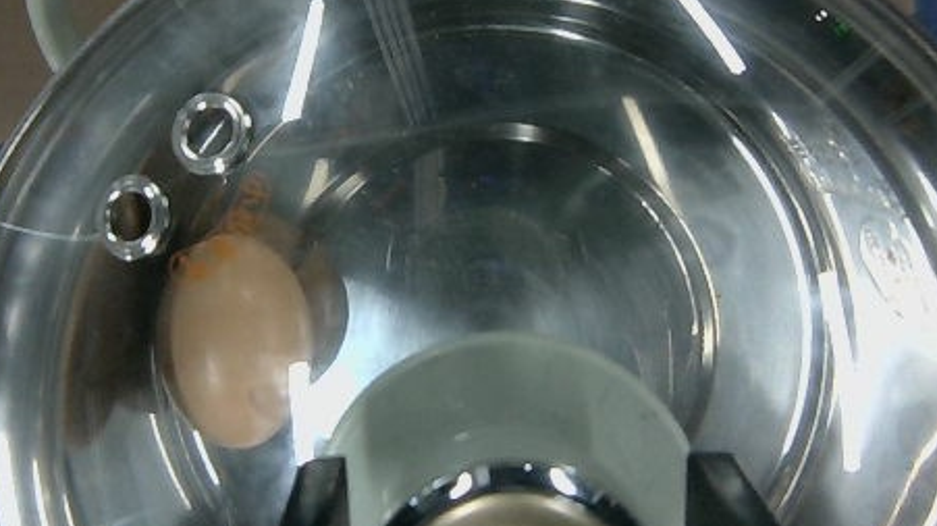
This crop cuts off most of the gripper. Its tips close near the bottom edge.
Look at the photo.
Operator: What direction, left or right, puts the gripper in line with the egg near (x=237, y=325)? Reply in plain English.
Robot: With respect to the fingers, the egg near (x=237, y=325) is located on the left.
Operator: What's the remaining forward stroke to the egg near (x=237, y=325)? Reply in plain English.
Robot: For the fingertips to be even with the egg near (x=237, y=325), the arm must advance 10.0 centimetres.
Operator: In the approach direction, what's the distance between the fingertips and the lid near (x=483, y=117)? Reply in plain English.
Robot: For the fingertips to be even with the lid near (x=483, y=117), the arm must advance 12.6 centimetres.
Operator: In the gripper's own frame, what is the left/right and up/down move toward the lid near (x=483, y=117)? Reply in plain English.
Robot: To line the gripper up with the lid near (x=483, y=117) in its own frame, it should move 0.1 centimetres left and 5.6 centimetres up.
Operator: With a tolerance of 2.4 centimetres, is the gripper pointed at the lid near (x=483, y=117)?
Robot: no
